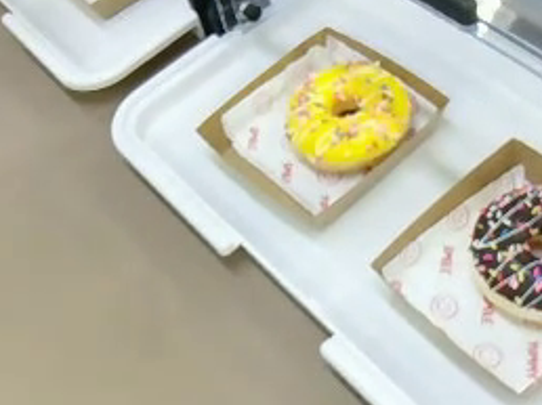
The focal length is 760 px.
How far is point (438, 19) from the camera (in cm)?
61.1
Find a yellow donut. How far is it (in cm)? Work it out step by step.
Position in the image: (351, 110)
Opposite edges: (288, 117), (410, 117)
Size in pixels = 410 - 288 = 122 px
Real size ≈ 9.0 cm
Distance = focal length * real size / size in pixels = 760 * 9.0 / 122 = 56.1 cm
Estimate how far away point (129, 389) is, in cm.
50.4
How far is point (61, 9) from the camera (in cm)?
71.2
